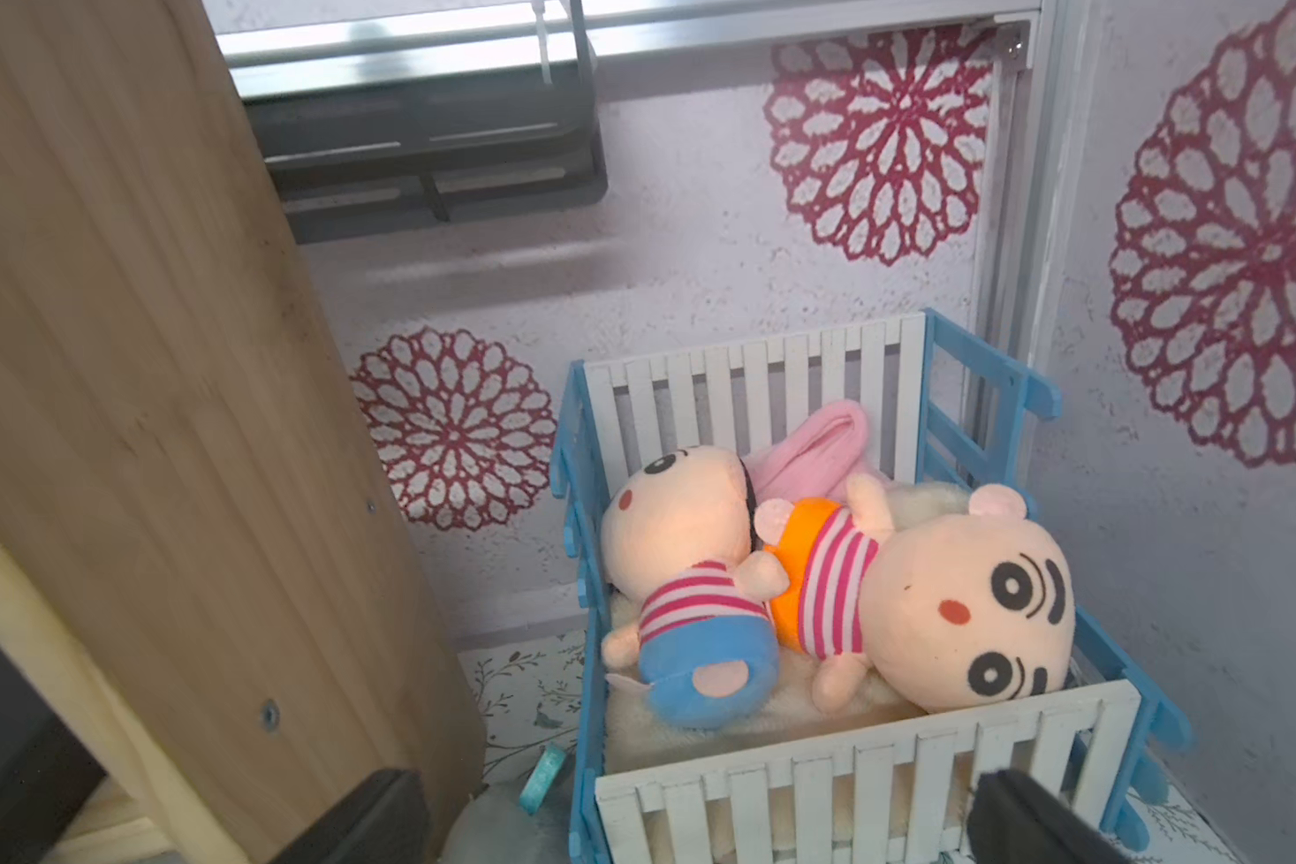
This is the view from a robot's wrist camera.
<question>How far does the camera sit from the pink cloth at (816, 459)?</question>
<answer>45.8 cm</answer>
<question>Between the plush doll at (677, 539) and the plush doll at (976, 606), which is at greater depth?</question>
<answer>the plush doll at (677, 539)</answer>
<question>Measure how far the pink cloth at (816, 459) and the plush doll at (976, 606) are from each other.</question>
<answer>18.2 cm</answer>
